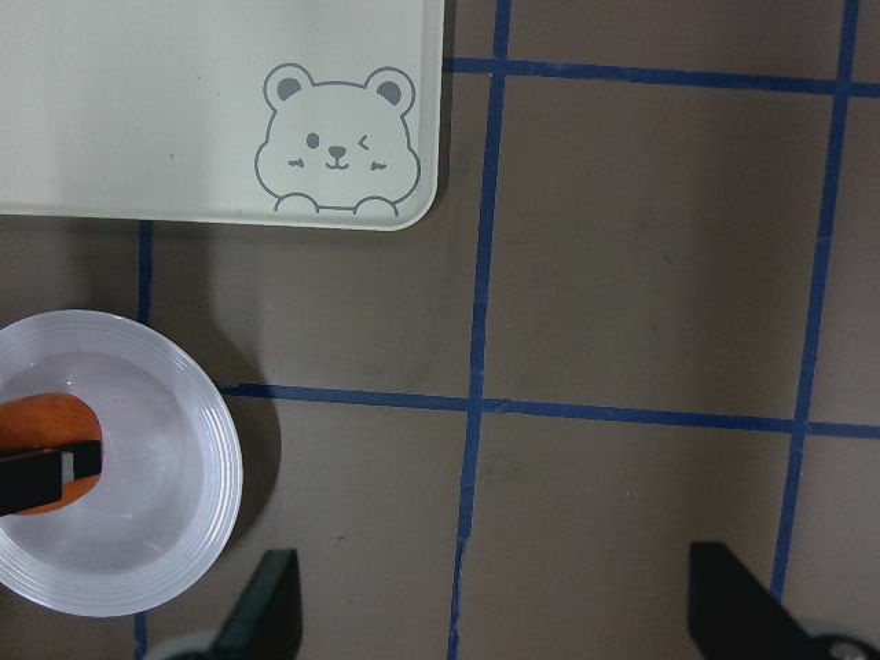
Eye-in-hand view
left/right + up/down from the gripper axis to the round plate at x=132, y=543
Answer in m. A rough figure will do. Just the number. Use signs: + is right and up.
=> [-0.24, -0.13]
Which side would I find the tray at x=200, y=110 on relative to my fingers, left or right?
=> left
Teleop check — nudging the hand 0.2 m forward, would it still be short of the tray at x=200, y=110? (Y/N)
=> Y
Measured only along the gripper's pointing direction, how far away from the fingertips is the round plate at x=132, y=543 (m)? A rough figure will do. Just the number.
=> 0.30
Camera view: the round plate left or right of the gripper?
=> left
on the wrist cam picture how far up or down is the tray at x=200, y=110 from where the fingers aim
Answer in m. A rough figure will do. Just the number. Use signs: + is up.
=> 0.18
